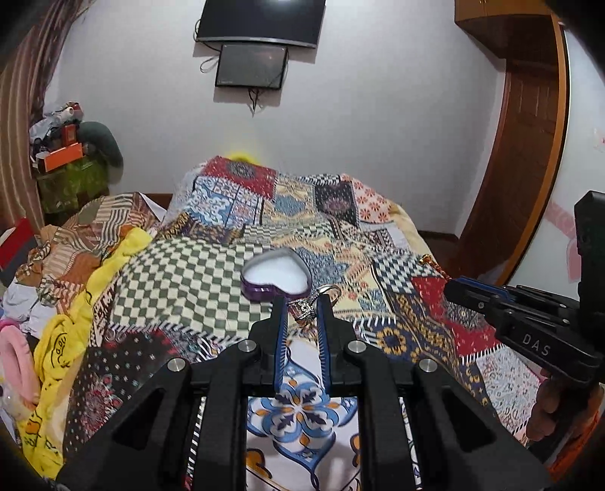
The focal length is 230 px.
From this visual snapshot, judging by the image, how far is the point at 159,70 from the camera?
0.961 m

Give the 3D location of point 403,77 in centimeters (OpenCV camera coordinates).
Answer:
(70.7, -116.8, 121.8)

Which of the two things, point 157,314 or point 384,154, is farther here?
point 384,154

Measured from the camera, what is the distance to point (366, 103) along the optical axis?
4.320 ft

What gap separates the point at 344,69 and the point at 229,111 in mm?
790

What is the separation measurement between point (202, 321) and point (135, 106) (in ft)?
5.323

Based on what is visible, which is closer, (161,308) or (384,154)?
(161,308)

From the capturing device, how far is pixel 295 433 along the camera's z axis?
0.139m

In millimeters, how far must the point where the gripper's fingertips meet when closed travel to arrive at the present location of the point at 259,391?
68

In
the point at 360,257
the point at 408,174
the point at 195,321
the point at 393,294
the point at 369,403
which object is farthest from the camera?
the point at 408,174

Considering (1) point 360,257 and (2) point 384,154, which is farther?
(2) point 384,154

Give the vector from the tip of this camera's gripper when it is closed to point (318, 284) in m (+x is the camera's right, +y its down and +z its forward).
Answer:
(0.024, 0.030, 0.230)

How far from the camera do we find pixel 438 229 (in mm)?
2025

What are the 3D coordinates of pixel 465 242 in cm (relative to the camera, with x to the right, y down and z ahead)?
(157.7, -1.1, 185.7)

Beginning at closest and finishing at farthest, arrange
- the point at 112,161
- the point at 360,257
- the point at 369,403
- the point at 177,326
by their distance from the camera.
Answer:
the point at 369,403 → the point at 177,326 → the point at 360,257 → the point at 112,161

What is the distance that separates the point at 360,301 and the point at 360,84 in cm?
149.0

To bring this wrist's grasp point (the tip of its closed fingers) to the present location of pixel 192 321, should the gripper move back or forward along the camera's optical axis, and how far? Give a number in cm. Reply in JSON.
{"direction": "forward", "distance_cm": 12.2}

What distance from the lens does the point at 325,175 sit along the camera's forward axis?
0.887m

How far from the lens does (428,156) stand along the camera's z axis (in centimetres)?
158.2

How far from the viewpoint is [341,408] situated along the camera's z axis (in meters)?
0.166

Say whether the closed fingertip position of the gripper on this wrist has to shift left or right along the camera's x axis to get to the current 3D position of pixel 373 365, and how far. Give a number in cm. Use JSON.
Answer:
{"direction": "right", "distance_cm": 2.4}

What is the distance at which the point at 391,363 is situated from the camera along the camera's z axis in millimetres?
71

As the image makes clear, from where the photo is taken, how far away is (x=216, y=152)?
1366mm

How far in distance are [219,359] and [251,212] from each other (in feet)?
1.894

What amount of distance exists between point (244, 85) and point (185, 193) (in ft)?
3.080

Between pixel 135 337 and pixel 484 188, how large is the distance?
243.8 centimetres

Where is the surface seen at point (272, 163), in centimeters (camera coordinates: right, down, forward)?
(-20.1, -53.2, 147.9)
